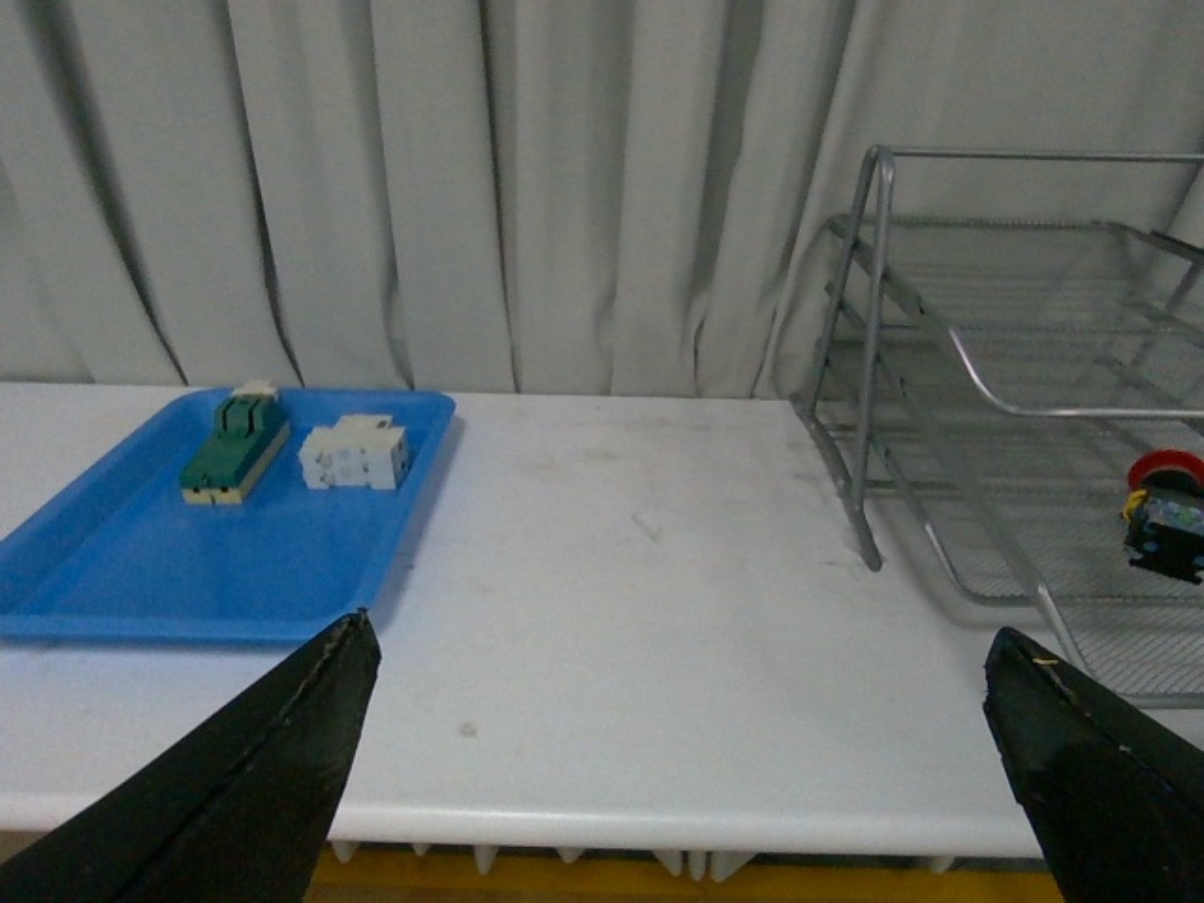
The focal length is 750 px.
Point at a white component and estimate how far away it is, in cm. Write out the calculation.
Pixel: (358, 456)
Edges: (300, 452), (409, 452)
Size in the image = 409 - 300 = 109 px
True size ≈ 8.4 cm
Distance from the camera = focal length · true size / size in the image = 750 · 8.4 / 109 = 57.8 cm
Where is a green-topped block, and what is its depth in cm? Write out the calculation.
Pixel: (234, 443)
Edges: (211, 433), (266, 470)
Size in the image = √((266 - 211)² + (470 - 433)²) = 66 px
True size ≈ 5.5 cm
Distance from the camera = focal length · true size / size in the image = 750 · 5.5 / 66 = 62.5 cm
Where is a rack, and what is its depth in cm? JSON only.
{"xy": [870, 377], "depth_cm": 53.1}
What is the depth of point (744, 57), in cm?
57.9
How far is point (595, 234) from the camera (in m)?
0.660
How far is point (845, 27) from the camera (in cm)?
56.8
